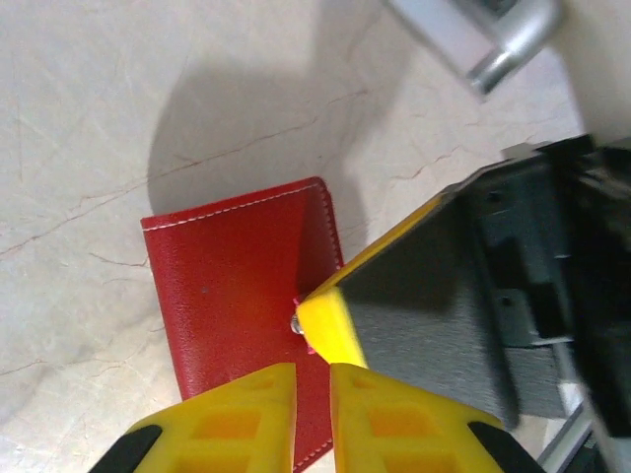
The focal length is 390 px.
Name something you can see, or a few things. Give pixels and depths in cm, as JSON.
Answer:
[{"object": "red cover", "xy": [227, 296], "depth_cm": 13.0}]

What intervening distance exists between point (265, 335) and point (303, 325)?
0.014 metres

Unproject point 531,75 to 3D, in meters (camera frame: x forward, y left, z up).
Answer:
(0.301, -0.174, 0.128)

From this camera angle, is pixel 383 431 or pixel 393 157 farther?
pixel 393 157

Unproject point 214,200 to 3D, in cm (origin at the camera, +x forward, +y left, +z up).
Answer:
(14.2, 3.5, 1.4)

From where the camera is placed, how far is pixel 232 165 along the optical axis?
0.481 ft

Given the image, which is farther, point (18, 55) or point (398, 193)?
point (398, 193)

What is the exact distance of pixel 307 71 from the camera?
0.552 feet

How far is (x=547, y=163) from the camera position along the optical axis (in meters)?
0.084

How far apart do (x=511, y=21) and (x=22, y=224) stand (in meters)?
0.132

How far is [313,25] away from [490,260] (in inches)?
5.27

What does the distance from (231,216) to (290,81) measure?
0.070 meters

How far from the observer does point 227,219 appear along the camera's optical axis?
12.9 cm

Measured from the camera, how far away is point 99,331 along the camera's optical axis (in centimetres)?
11.9

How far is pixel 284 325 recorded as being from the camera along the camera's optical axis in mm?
141

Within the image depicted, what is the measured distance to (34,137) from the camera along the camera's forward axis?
109 millimetres

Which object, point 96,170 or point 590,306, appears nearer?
point 590,306

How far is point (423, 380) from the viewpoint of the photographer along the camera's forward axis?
0.327ft
